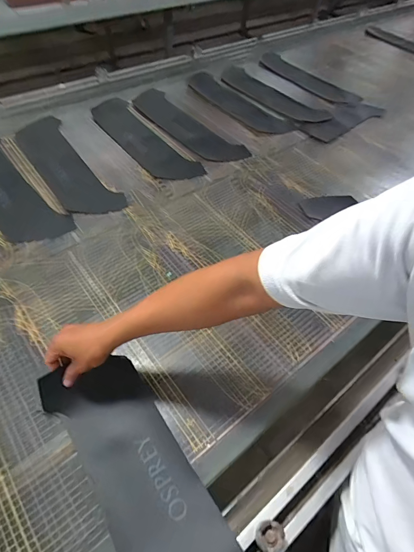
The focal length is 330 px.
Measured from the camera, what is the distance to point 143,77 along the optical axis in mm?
1150

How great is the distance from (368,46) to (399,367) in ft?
4.64

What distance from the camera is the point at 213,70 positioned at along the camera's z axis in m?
1.23

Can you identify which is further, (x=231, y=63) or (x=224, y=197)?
(x=231, y=63)

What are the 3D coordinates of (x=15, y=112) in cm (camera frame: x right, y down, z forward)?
(-59.6, -51.0, 103.8)

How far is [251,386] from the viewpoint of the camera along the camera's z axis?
600 millimetres

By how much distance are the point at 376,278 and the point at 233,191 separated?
27.00 inches

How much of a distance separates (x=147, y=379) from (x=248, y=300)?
29.3 cm

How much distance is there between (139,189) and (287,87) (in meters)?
0.78

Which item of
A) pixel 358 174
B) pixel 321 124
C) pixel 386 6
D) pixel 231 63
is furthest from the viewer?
pixel 386 6

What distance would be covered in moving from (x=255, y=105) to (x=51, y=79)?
1.85m

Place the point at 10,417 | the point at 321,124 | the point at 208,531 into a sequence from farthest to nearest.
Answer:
the point at 321,124 > the point at 10,417 > the point at 208,531

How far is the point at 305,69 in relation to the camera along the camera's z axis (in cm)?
133.4

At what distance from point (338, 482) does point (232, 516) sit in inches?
6.48

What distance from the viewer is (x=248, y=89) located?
1220mm

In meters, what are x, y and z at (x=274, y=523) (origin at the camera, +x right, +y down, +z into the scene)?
(0.090, 0.330, 0.444)

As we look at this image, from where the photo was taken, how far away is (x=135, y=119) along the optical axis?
1.06 meters

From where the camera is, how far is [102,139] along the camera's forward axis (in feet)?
3.29

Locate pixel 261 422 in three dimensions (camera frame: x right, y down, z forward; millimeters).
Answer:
(95, 257, 584)

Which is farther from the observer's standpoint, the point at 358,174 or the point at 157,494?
the point at 358,174

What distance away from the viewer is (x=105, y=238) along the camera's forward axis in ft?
2.56

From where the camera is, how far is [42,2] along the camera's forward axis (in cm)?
141.5
